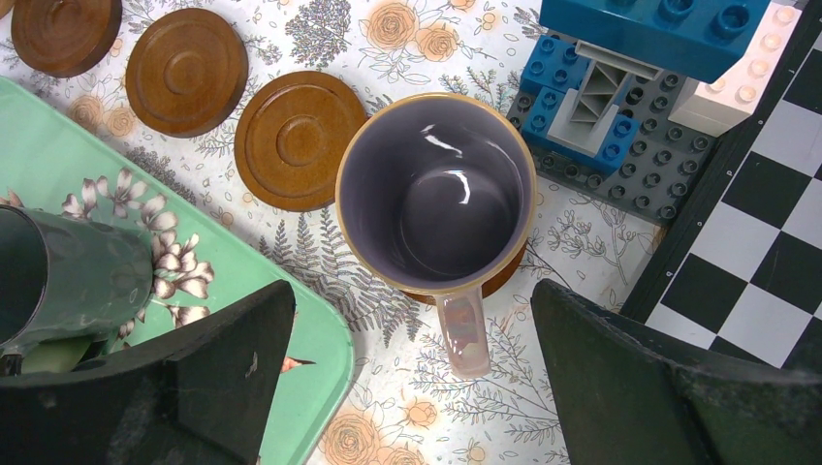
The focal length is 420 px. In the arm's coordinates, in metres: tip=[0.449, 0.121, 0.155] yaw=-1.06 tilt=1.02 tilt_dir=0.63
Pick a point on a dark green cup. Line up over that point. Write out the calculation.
Dark green cup: pixel (76, 263)
Spot straight below the gripper: (424, 289)
Gap right in the picture ≈ -0.236 m
Gap up in the picture ≈ 0.018 m
Picture right, in the arm's axes = (cos(yaw), sin(yaw)) = (cos(-1.06), sin(-1.06)) = (0.489, -0.872)
Picture up, in the arm's axes = (-sin(yaw), cos(yaw)) = (0.872, 0.489)
Move = gap right × picture right + gap up × picture up = -0.236 × (0.489, -0.872) + 0.018 × (0.872, 0.489) = (-0.100, 0.215) m
New position = tip + move = (0.449, 0.121) + (-0.100, 0.215) = (0.349, 0.336) m
Length of the move = √((-0.100)² + 0.215²) = 0.237 m
Lined up to begin with (within 0.02 m)? 0.237 ≥ 0.02, so no
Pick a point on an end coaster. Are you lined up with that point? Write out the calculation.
End coaster: pixel (64, 29)
Spot straight below the gripper: (424, 289)
Gap right in the picture ≈ -0.351 m
Gap up in the picture ≈ 0.238 m
Picture right, in the arm's axes = (cos(yaw), sin(yaw)) = (cos(-1.06), sin(-1.06)) = (0.489, -0.872)
Picture up, in the arm's axes = (-sin(yaw), cos(yaw)) = (0.872, 0.489)
Move = gap right × picture right + gap up × picture up = -0.351 × (0.489, -0.872) + 0.238 × (0.872, 0.489) = (0.036, 0.422) m
New position = tip + move = (0.449, 0.121) + (0.036, 0.422) = (0.485, 0.543) m
Length of the move = √(0.036² + 0.422²) = 0.424 m
Lined up (within 0.02 m)? 0.424 ≥ 0.02, so no
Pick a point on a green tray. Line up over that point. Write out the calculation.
Green tray: pixel (55, 159)
Spot straight below the gripper: (424, 289)
Gap right in the picture ≈ -0.354 m
Gap up in the picture ≈ 0.118 m
Picture right, in the arm's axes = (cos(yaw), sin(yaw)) = (cos(-1.06), sin(-1.06)) = (0.489, -0.872)
Picture up, in the arm's axes = (-sin(yaw), cos(yaw)) = (0.872, 0.489)
Move = gap right × picture right + gap up × picture up = -0.354 × (0.489, -0.872) + 0.118 × (0.872, 0.489) = (-0.070, 0.366) m
New position = tip + move = (0.449, 0.121) + (-0.070, 0.366) = (0.379, 0.487) m
Length of the move = √((-0.070)² + 0.366²) = 0.373 m
Lined up to begin with (within 0.02 m)? 0.373 ≥ 0.02, so no
